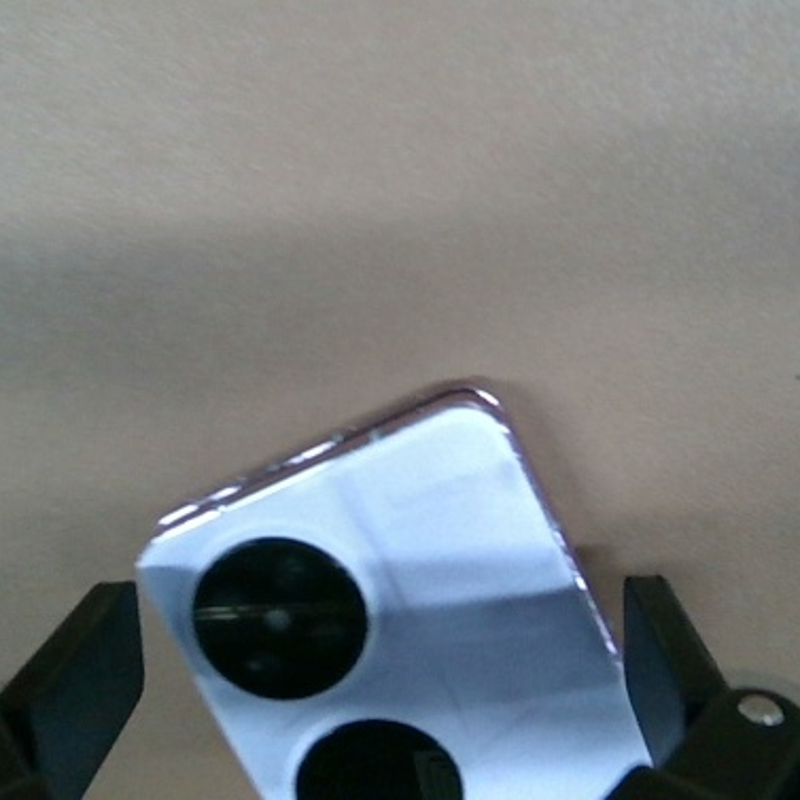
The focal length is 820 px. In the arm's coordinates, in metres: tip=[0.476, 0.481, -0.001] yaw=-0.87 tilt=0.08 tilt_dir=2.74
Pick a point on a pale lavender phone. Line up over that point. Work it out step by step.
Pale lavender phone: pixel (433, 557)
Where the gripper would land: (383, 592)
Offset right in the picture ≈ 0.011 m
Offset up in the picture ≈ 0.016 m
Picture right, in the arm's axes = (cos(yaw), sin(yaw)) = (cos(-0.87), sin(-0.87)) = (0.645, -0.764)
Picture up, in the arm's axes = (-sin(yaw), cos(yaw)) = (0.764, 0.645)
Move = offset right × picture right + offset up × picture up = 0.011 × (0.645, -0.764) + 0.016 × (0.764, 0.645) = (0.019, 0.002) m
Goal = tip + move = (0.476, 0.481) + (0.019, 0.002) = (0.495, 0.483) m
Length of the move = √(0.019² + 0.002²) = 0.019 m
Lined up already (within 0.02 m)? 0.019 < 0.02, so yes
